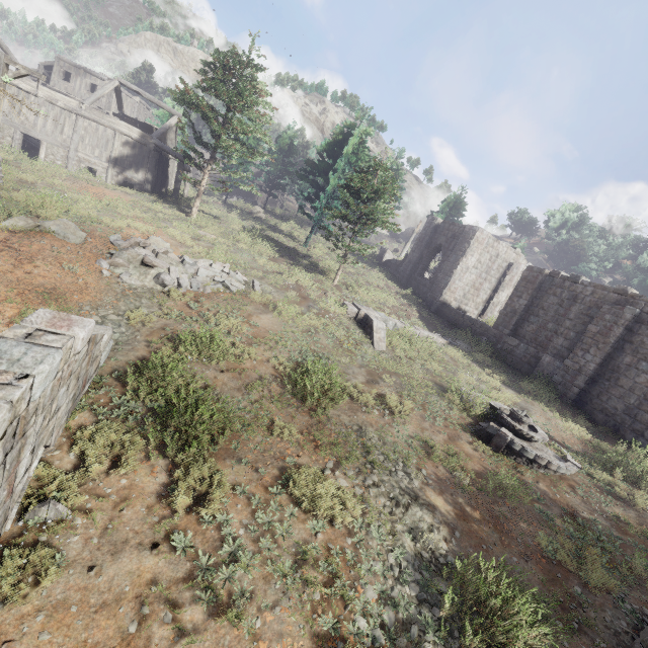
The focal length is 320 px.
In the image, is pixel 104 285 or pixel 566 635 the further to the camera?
pixel 104 285

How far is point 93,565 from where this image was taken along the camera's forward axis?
4.43 m

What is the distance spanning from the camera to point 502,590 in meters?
5.45

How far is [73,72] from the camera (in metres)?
32.7

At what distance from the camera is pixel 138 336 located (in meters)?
8.97

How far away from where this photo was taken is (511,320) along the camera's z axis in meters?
19.8

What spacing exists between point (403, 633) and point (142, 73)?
10774 centimetres

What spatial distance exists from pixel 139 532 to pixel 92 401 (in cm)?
296

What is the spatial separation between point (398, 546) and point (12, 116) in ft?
106

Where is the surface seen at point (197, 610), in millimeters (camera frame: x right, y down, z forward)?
(-1698, 3852, 4363)

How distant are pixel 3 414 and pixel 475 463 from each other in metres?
10.2

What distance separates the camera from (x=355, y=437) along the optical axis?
341 inches

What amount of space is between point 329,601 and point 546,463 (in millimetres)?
8215

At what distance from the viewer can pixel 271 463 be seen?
7.01 m

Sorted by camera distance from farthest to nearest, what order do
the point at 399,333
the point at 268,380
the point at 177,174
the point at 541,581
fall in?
the point at 177,174 > the point at 399,333 > the point at 268,380 > the point at 541,581

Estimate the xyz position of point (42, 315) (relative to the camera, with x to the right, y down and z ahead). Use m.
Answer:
(-4.30, -0.13, 4.94)

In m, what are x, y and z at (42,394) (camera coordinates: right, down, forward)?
(-3.65, 0.91, 4.19)

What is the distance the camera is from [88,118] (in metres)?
22.4

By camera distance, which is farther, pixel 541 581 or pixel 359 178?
pixel 359 178

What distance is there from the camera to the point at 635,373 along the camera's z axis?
556 inches

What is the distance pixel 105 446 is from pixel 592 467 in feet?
46.6

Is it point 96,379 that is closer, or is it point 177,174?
point 96,379

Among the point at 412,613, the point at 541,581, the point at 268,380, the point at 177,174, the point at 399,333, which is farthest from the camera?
the point at 177,174
